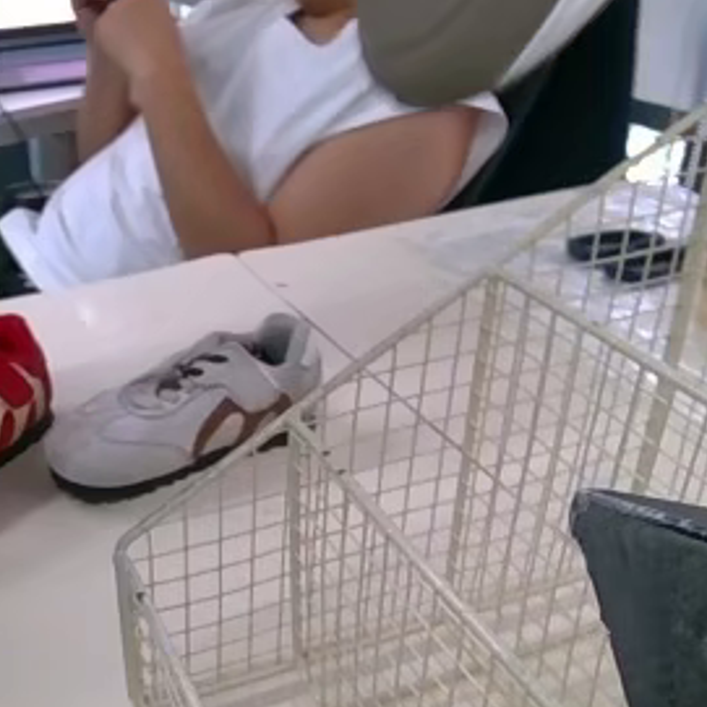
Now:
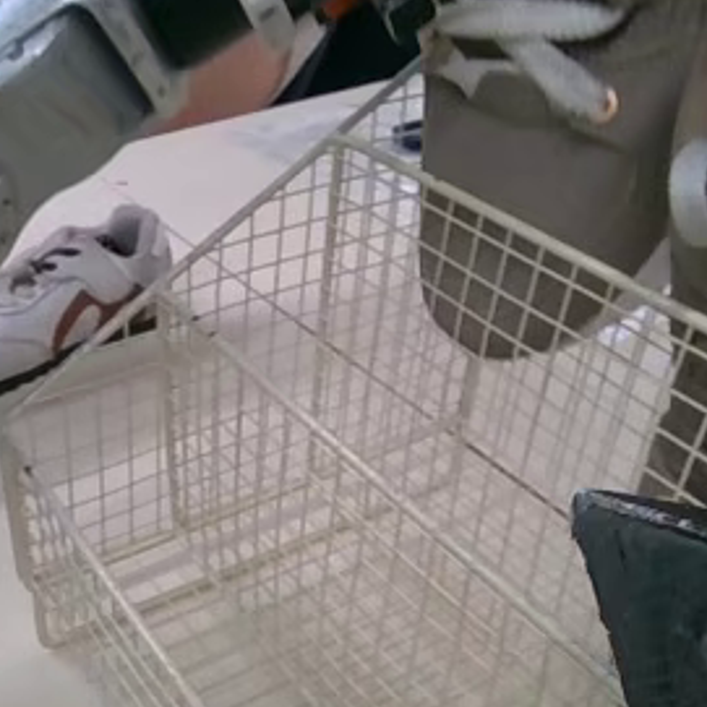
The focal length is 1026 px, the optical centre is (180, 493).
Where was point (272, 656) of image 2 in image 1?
out of view
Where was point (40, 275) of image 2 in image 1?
[186, 379]
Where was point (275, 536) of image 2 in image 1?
[395, 675]
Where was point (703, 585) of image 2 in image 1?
on the gripper
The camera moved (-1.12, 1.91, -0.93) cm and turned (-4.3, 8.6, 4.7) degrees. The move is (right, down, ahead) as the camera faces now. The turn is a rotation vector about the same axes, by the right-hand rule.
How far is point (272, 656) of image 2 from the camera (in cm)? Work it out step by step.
Match in image 1: out of view, so can't triangulate
Depth by eye ≈ 42.0 cm
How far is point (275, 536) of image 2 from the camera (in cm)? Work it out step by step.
Match in image 1: (395, 675)
Lens distortion: small
With the camera's turn undone = (395, 675) rotated by (4.3, -8.6, -4.7) degrees = (247, 582)
Parallax in y = 582 - 536 = 46 px
Pixels from centre = 582 - 493 = 89 px
Depth = (focal length × move down - pixels from centre × move ahead) / parallax = (1026 × 1.91 - 89 × (-0.93)) / 46 = (1959.66 - (-82.77)) / 46 = 2042.43 / 46 = 44.4 cm
